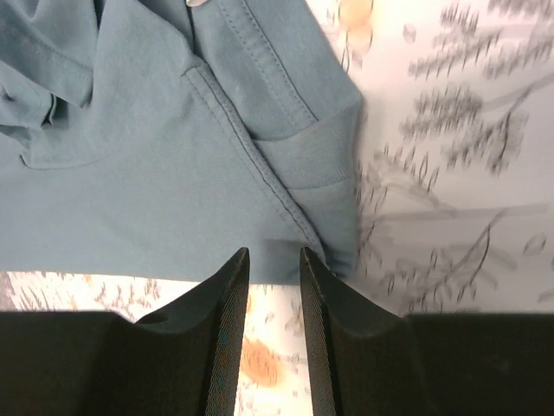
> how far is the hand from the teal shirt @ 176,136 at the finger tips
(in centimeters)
8.4 centimeters
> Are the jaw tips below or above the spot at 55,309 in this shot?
above
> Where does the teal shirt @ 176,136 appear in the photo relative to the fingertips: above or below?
above
